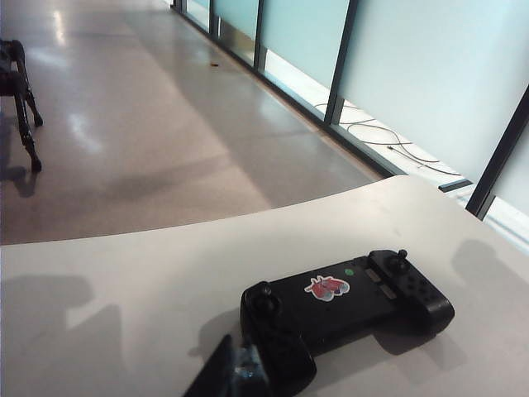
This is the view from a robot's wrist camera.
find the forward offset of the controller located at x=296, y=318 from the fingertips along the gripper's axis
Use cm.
I'd say 20.1 centimetres.
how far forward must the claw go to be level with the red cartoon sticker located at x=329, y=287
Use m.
Still 0.252 metres.
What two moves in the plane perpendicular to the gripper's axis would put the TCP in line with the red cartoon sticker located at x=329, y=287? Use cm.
It's 7.0 centimetres right and 20.6 centimetres down in the gripper's frame.
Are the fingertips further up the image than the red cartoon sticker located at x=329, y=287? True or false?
False.
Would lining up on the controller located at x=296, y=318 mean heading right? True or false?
true
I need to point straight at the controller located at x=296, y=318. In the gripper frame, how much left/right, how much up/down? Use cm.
The alignment correction needed for the controller located at x=296, y=318 in the end effector's frame is 3.1 centimetres right and 20.0 centimetres down.
